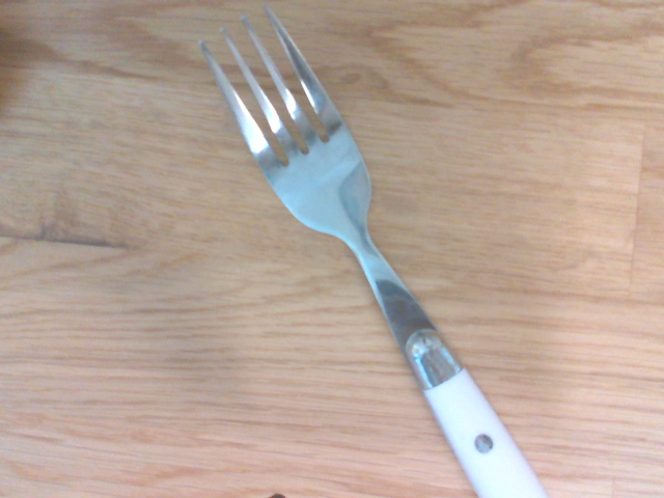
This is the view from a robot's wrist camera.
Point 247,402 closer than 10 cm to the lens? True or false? False
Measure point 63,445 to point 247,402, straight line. Around 5.5 cm.
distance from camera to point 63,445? I'd estimate 18.4 cm.
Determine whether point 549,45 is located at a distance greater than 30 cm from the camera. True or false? False
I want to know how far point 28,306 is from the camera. Approximately 18.5 cm.
